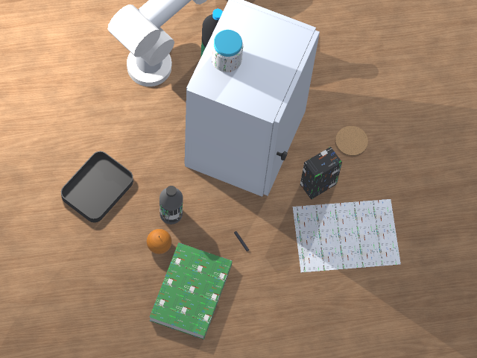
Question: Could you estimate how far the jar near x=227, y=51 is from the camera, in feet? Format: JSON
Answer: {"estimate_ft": 13.8}

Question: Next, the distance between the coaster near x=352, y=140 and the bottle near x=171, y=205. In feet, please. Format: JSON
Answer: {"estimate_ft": 2.1}

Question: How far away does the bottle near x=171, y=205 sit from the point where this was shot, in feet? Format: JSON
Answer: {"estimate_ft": 14.8}

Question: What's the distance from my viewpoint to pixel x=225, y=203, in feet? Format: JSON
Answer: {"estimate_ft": 15.3}

